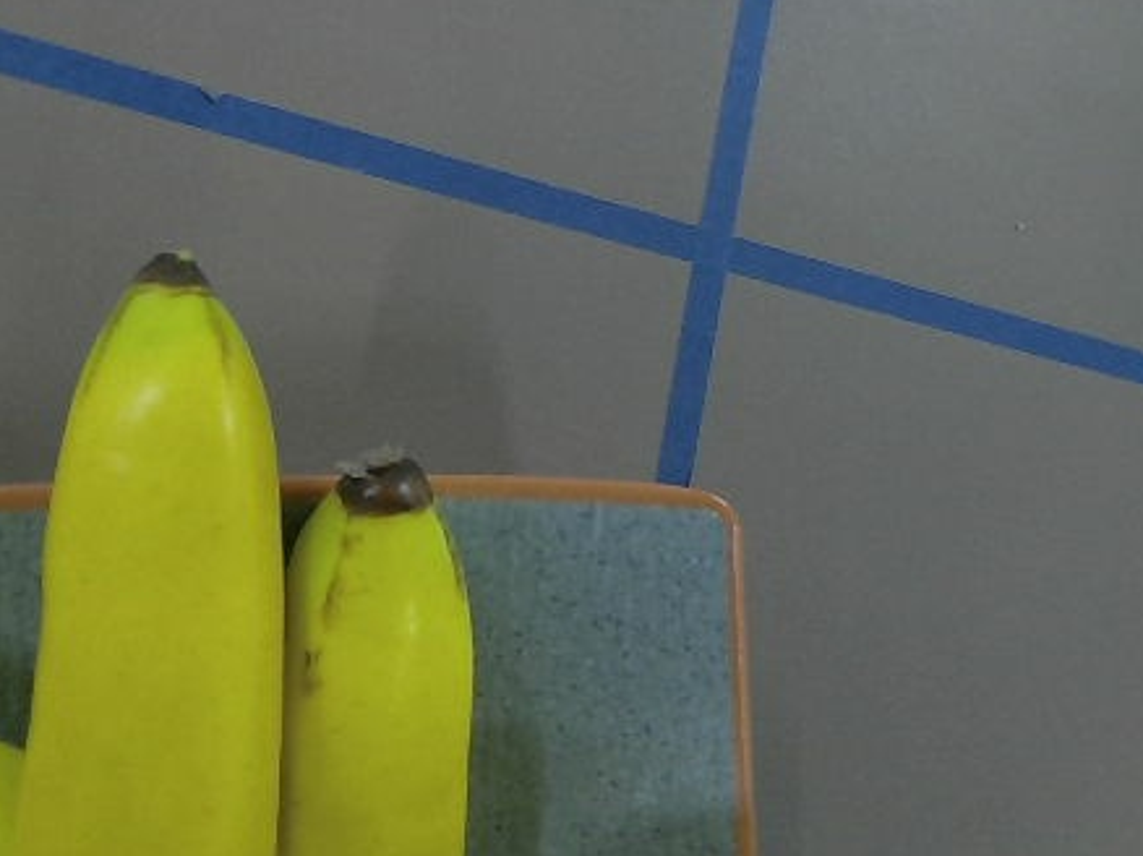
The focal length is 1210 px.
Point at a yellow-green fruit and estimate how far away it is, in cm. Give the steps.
Position in the image: (377, 747)
Endpoints: (287, 669), (470, 674)
Size in the image = √((470 - 287)² + (674 - 669)²) = 183 px
Actual size ≈ 3.2 cm
Depth = focal length × actual size / size in the image = 1210 × 3.2 / 183 = 21.2 cm
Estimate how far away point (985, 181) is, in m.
0.363
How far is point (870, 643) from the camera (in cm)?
32.8
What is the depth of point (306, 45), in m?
0.301
